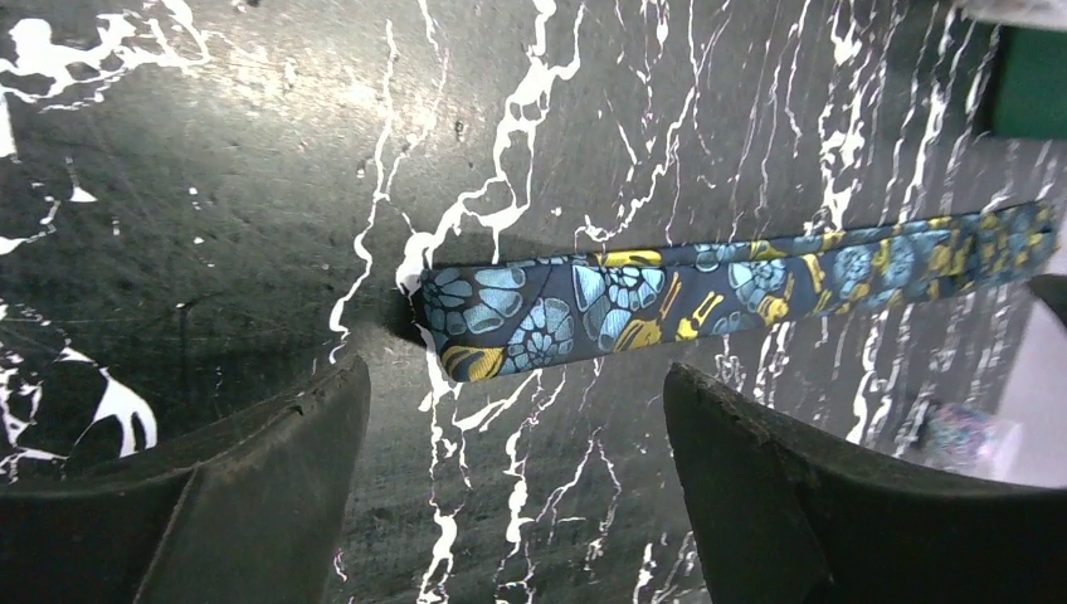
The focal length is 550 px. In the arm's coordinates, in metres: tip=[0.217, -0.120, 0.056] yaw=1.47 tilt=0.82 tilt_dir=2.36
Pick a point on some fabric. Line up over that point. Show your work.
Fabric: at (524, 315)
Where the gripper would land: (478, 350)
Offset right in the picture: about 0.019 m
Offset up in the picture: about 0.007 m
Picture right, in the arm's axes = (cos(yaw), sin(yaw)) = (cos(1.47), sin(1.47)) = (0.101, 0.995)
Picture up, in the arm's axes = (-sin(yaw), cos(yaw)) = (-0.995, 0.101)
Move = offset right * picture right + offset up * picture up = 0.019 * (0.101, 0.995) + 0.007 * (-0.995, 0.101) = (-0.005, 0.020) m
Target = tip + move = (0.217, -0.120) + (-0.005, 0.020) = (0.212, -0.100) m
Length of the move = sqrt((-0.005)^2 + 0.020^2) = 0.021 m
Lined up already (within 0.02 m)? 0.021 >= 0.02, so no
